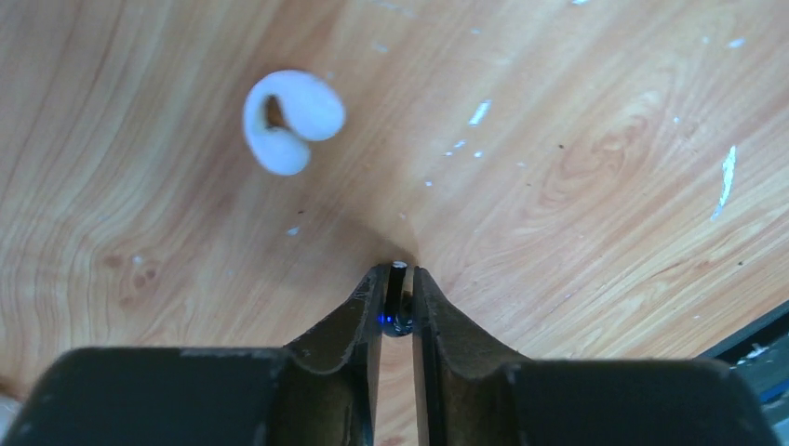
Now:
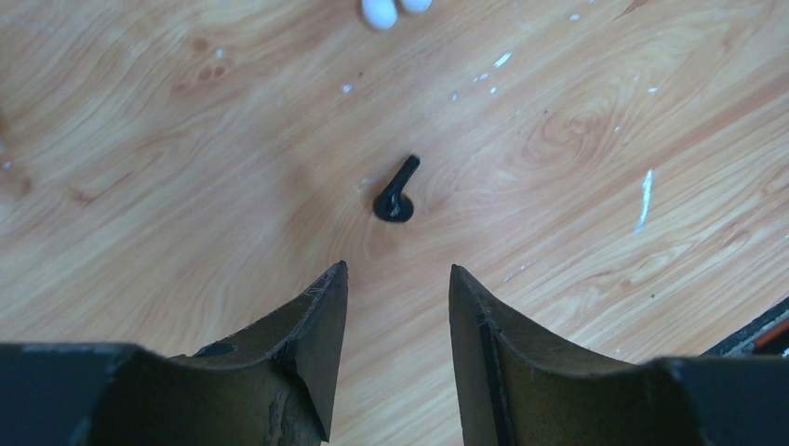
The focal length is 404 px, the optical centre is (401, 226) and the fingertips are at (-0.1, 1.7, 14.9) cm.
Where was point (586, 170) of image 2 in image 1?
[634, 183]
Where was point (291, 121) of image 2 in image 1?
[254, 281]
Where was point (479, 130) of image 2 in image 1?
[474, 203]
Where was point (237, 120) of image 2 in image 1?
[201, 301]
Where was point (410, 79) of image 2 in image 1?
[363, 189]
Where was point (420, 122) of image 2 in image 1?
[395, 226]
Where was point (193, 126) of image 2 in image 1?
[164, 322]
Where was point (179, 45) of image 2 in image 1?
[93, 270]
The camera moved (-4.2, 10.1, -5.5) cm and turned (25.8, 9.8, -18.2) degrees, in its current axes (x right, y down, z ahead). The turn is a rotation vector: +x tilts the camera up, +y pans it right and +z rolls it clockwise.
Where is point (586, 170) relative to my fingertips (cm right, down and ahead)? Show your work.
Same point in image 1: (634, 183)
Lens distortion: small
With the camera's turn undone = (634, 183) rotated by (-25.8, -9.8, 18.2) degrees = (539, 432)
Disparity in y = 432 − 170 = 262 px
Pixels from centre = 432 − 226 = 206 px
Depth = (focal length × move down − pixels from centre × move ahead) ÷ disparity = (404 × 10.1 − 206 × (-5.5)) ÷ 262 = (4080.4 − (-1133)) ÷ 262 = 5213.4 ÷ 262 = 19.9 cm
Right of the camera = (x − centre x) × depth ÷ focal length = (586 − 401) × 19.9 ÷ 404 = 9.1 cm
Down from the camera = (y − centre y) × depth ÷ focal length = (170 − 226) × 19.9 ÷ 404 = -2.8 cm
From the fingertips = (right, down, depth) − fingertips = (9.1, -2.8, 19.9) − (-0.1, 1.7, 14.9) = (9.2, -4.5, 5.0) cm
Between the fingers? no
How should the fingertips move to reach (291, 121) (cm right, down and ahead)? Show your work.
Same point in image 1: (254, 281)
Lens distortion: small
With the camera's turn undone = (254, 281) rotated by (-25.8, -9.8, 18.2) degrees = (91, 426)
Disparity in y = 426 − 121 = 305 px
Pixels from centre = 426 − 226 = 200 px
Depth = (focal length × move down − pixels from centre × move ahead) ÷ disparity = (404 × 10.1 − 200 × (-5.5)) ÷ 305 = (4080.4 − (-1100)) ÷ 305 = 5180.4 ÷ 305 = 17.0 cm
Right of the camera = (x − centre x) × depth ÷ focal length = (291 − 401) × 17.0 ÷ 404 = -4.6 cm
Down from the camera = (y − centre y) × depth ÷ focal length = (121 − 226) × 17.0 ÷ 404 = -4.4 cm
From the fingertips = (right, down, depth) − fingertips = (-4.6, -4.4, 17.0) − (-0.1, 1.7, 14.9) = (-4.5, -6.1, 2.1) cm
Between the fingers? no
